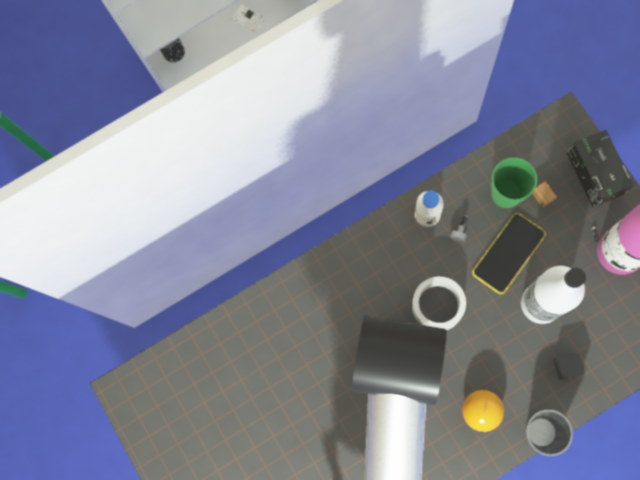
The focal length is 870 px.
Range to the box seen at (599,168)? -> ~1.61 metres
Range to the bottle seen at (428,208)? -> ~1.58 metres
Range to the cup seen at (549,432)? -> ~1.58 metres
Range to the block seen at (544,194)? -> ~1.65 metres
Range to the point at (632,257)? -> ~1.50 metres
Range to the point at (359,313)? -> ~1.66 metres
camera to the point at (270,175) distance pls -> ~1.89 metres
how far between the bottle seen at (428,208) and the box seen at (599,168) -> ~0.33 metres
